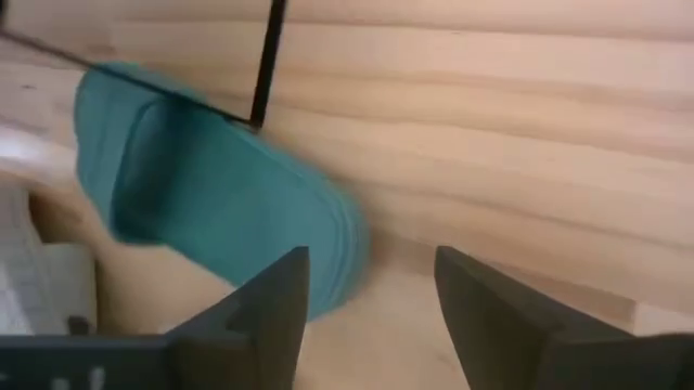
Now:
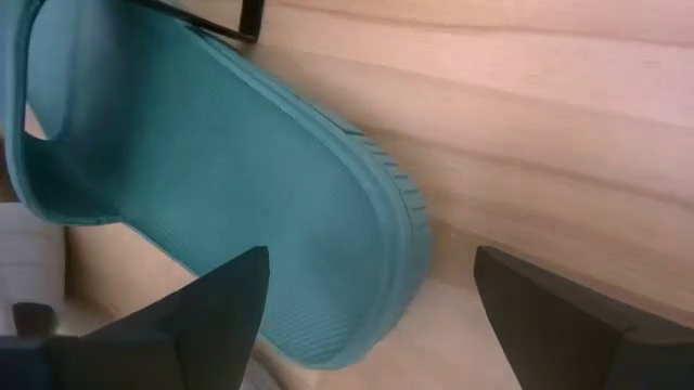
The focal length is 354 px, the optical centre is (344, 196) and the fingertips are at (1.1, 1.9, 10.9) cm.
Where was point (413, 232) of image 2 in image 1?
[358, 236]
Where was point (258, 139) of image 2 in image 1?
[267, 184]
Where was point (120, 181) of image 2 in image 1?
[162, 217]
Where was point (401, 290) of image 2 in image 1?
[349, 274]
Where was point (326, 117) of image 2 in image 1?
[310, 170]
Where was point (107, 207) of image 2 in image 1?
[151, 237]
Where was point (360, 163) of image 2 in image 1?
[330, 196]
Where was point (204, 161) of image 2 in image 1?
[228, 201]
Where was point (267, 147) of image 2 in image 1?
[273, 189]
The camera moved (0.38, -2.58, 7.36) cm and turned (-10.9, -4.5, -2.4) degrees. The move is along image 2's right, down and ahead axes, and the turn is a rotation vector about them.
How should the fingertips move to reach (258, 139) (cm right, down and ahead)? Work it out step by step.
Same point in image 1: (267, 184)
Lens distortion: small
Without the rotation = (267, 184) rotated by (10.9, 4.5, 2.4) degrees = (296, 113)
Shift in x = 296 - 258 = 38 px
Pixels from centre = 296 - 344 = -48 px
Depth = (focal length · move right - pixels from centre · move ahead) / shift = (354 · 0.38 - (-48) · 7.36) / 38 = (134.52 - (-353.28)) / 38 = 487.8 / 38 = 12.8 cm
Right of the camera = (x - centre x) · depth / focal length = (258 - 344) · 12.8 / 354 = -3.1 cm
Down from the camera = (y - centre y) · depth / focal length = (139 - 196) · 12.8 / 354 = -2.1 cm
From the fingertips = (right, down, depth) - fingertips = (-3.1, -2.1, 12.8) - (1.1, 1.9, 10.9) = (-4.2, -4.0, 1.9) cm
Between the fingers? no
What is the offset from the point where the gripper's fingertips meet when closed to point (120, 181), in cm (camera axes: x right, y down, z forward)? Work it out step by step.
Same point in image 1: (162, 217)
Lens distortion: small
Without the rotation = (162, 217) rotated by (10.9, 4.5, 2.4) degrees = (195, 143)
Shift in x = 195 - 120 = 75 px
Pixels from centre = 195 - 344 = -149 px
Depth = (focal length · move right - pixels from centre · move ahead) / shift = (354 · 0.38 - (-149) · 7.36) / 75 = (134.52 - (-1096.64)) / 75 = 1231.16 / 75 = 16.4 cm
Right of the camera ≈ -10.5 cm
Down from the camera ≈ -0.7 cm
From the fingertips = (right, down, depth) - fingertips = (-10.5, -0.7, 16.4) - (1.1, 1.9, 10.9) = (-11.6, -2.6, 5.5) cm
Between the fingers? no
